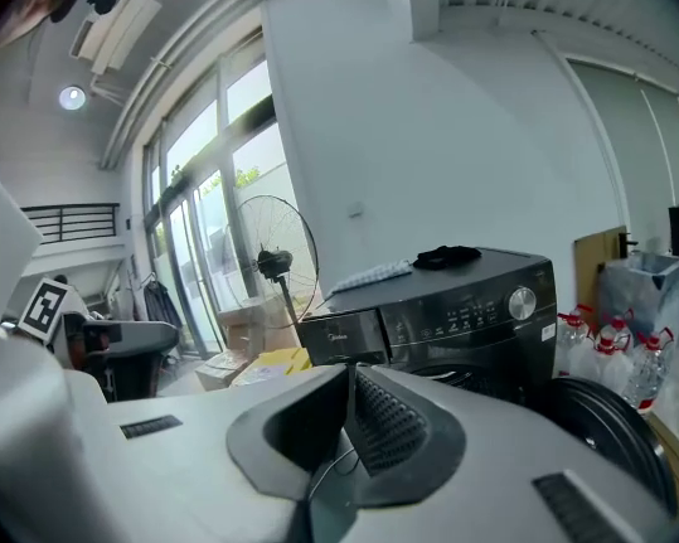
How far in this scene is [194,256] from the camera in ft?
7.21

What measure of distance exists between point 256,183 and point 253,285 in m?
1.03

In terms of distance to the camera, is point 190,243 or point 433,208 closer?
point 433,208

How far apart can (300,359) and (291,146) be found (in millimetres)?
1350

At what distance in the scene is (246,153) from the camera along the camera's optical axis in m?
1.73

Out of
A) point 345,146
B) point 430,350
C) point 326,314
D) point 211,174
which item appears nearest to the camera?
point 430,350

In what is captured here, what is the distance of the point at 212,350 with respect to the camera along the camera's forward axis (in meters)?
2.41

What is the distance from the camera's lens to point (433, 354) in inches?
13.76

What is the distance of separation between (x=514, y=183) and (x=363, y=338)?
122.0 cm

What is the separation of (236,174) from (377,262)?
180.8 centimetres

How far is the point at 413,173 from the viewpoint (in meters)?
0.97

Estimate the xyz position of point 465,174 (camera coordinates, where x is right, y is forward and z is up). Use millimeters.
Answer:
(709, 874, 556)

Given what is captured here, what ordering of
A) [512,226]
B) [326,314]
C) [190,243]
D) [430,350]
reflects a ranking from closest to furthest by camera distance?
[430,350], [326,314], [512,226], [190,243]

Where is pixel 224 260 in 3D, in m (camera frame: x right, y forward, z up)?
(-1.304, 2.005, 0.125)

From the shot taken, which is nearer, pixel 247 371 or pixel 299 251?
pixel 247 371

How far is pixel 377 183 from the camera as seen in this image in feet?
3.46

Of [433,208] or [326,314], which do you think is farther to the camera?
[433,208]

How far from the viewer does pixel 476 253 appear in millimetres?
508

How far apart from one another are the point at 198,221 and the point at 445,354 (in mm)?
2811

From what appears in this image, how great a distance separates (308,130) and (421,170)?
2.684 feet

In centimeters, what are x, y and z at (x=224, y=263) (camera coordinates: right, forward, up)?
(-131.0, 201.5, 8.3)

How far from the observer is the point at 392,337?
14.65 inches

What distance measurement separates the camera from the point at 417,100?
86.8 centimetres
